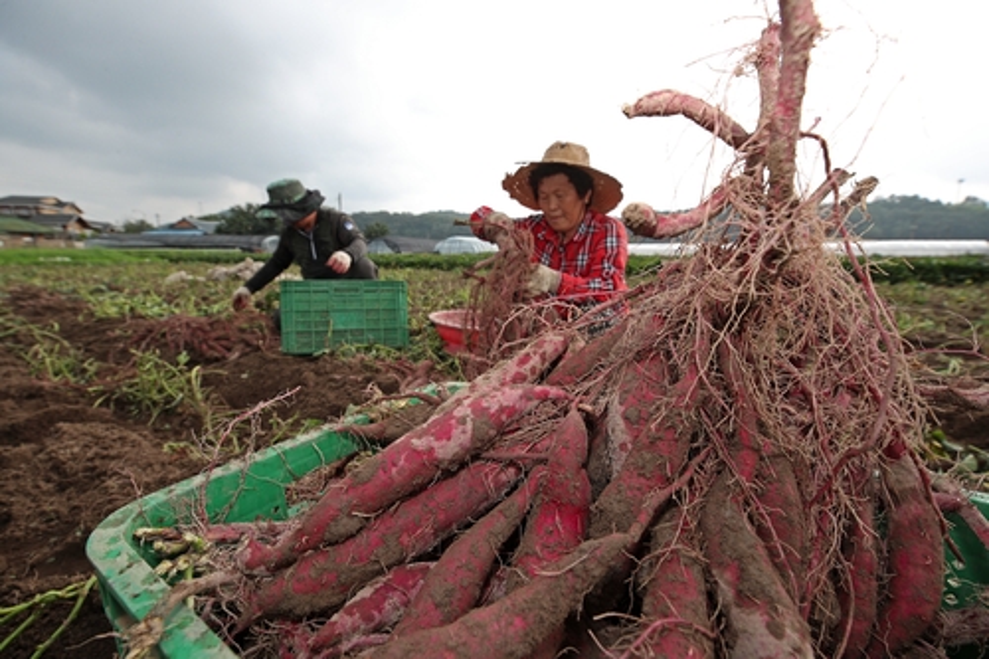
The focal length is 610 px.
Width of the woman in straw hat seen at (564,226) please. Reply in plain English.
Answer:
The estimated width of the woman in straw hat seen at (564,226) is 0.4 m.
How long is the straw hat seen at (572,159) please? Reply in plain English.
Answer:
In the real world, the longest dimension of the straw hat seen at (572,159) is about 0.3 m.
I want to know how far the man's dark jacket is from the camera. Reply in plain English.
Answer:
Looking through the camera, the man's dark jacket is about 2.7 m away.
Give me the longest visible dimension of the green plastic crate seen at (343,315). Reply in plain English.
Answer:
Physically, the green plastic crate seen at (343,315) is about 0.5 m in length.
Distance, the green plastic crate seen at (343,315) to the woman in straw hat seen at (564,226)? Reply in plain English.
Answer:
Between the green plastic crate seen at (343,315) and the woman in straw hat seen at (564,226), the distance is 1.1 m.
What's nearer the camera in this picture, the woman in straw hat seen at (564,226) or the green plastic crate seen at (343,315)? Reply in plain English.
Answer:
Between the woman in straw hat seen at (564,226) and the green plastic crate seen at (343,315), the one more in the foreground is the woman in straw hat.
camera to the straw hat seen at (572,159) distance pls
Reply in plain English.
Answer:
The straw hat seen at (572,159) lies at roughly 1.6 m from the camera.
